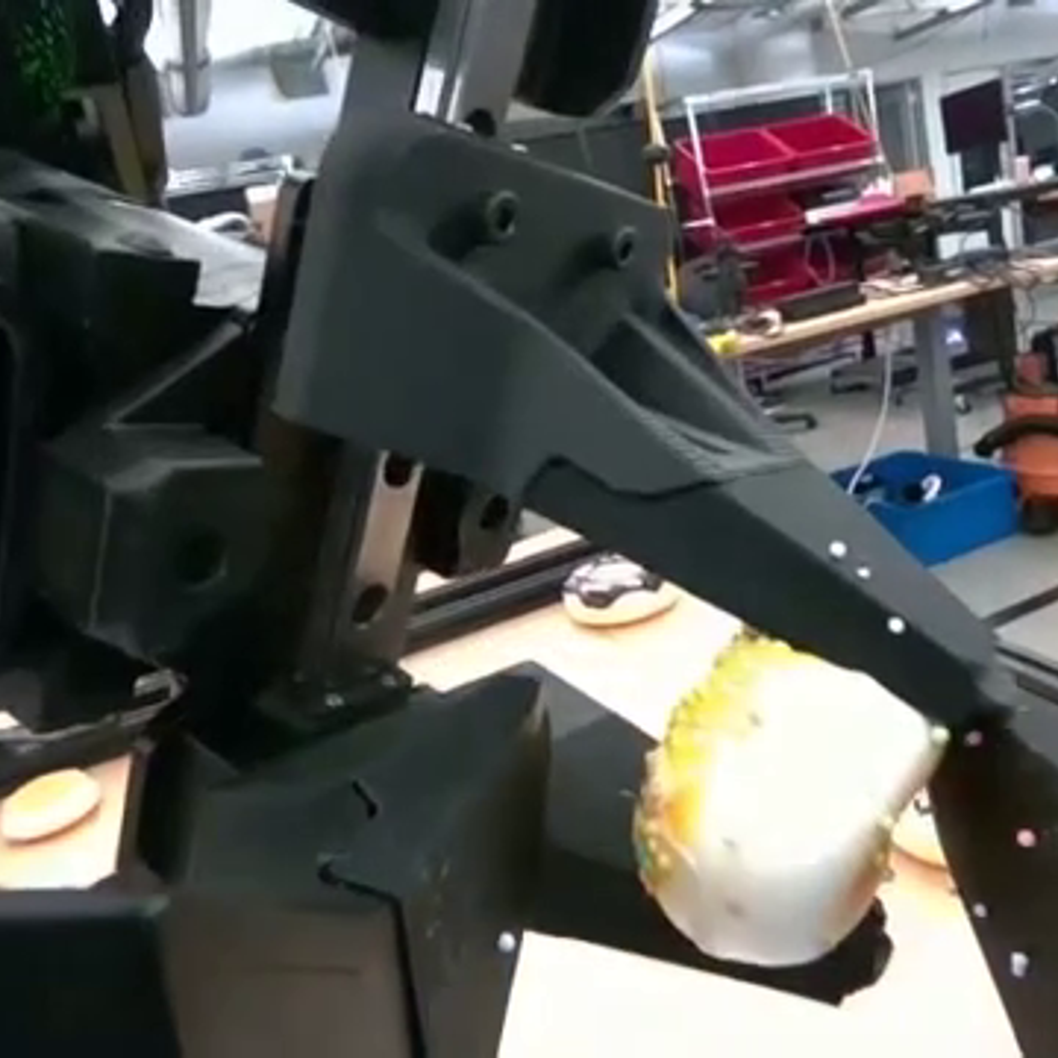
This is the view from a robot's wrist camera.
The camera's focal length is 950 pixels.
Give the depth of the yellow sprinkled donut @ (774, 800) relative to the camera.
Around 9cm
